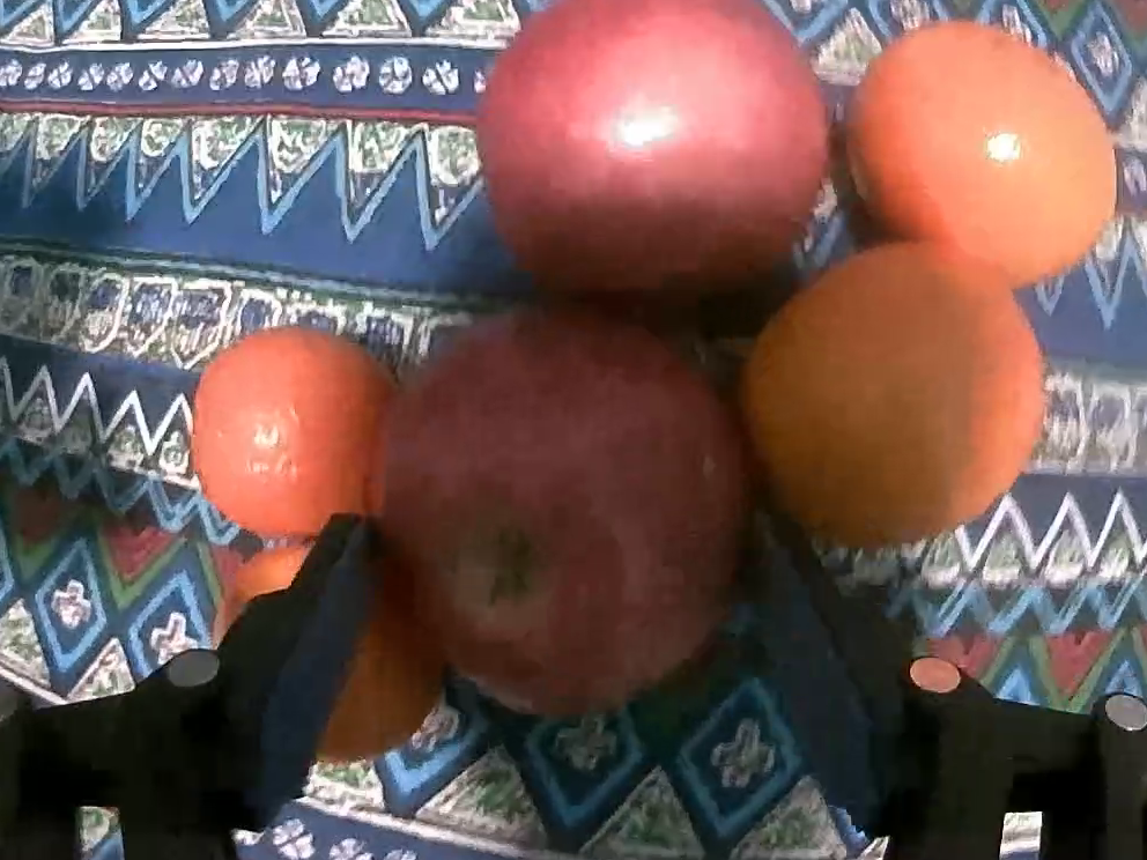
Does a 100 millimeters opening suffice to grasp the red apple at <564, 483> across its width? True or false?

true

